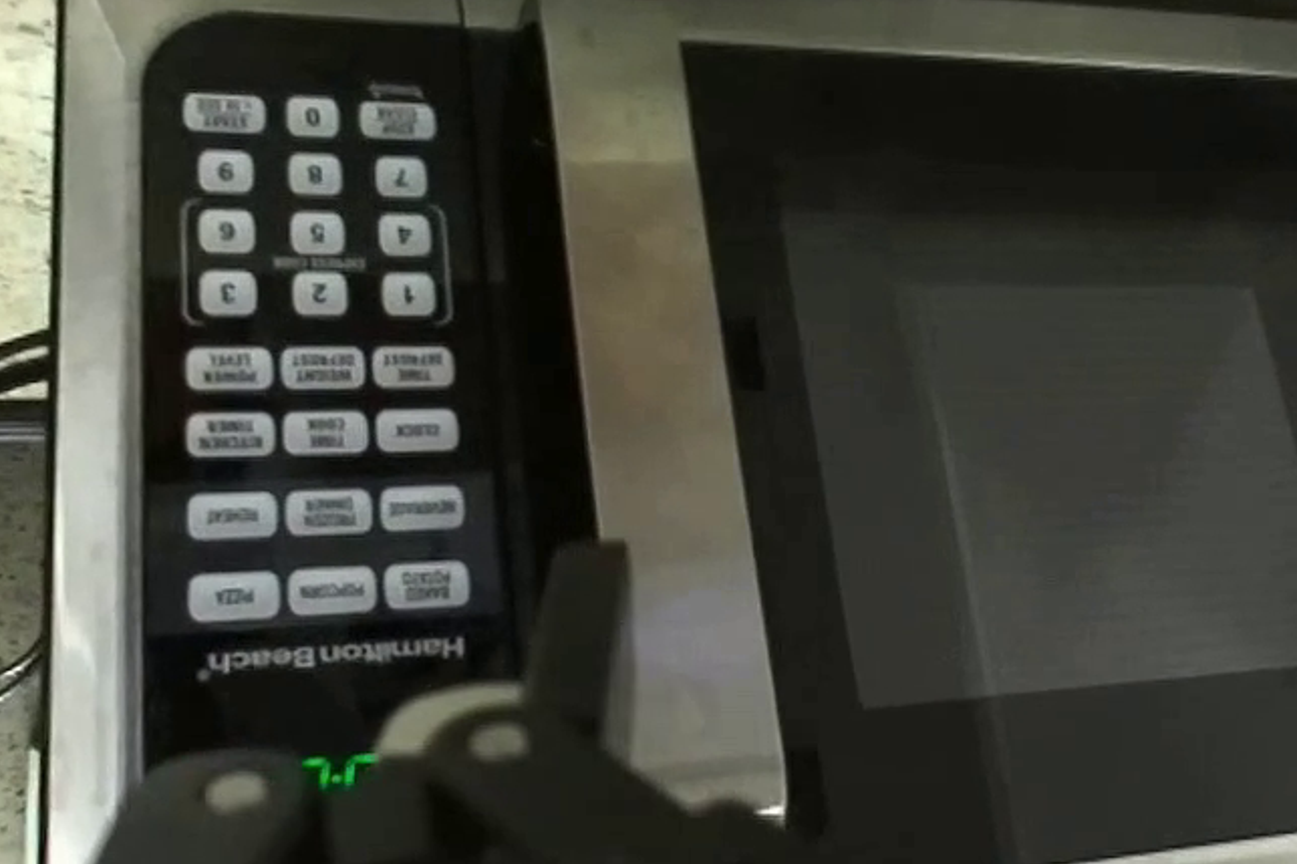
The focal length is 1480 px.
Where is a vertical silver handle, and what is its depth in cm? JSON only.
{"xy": [695, 740], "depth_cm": 27.3}
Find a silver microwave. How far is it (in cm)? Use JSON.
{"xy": [1036, 327], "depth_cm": 37.6}
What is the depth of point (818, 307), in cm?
35.8
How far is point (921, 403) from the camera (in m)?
0.36
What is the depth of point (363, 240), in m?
0.33
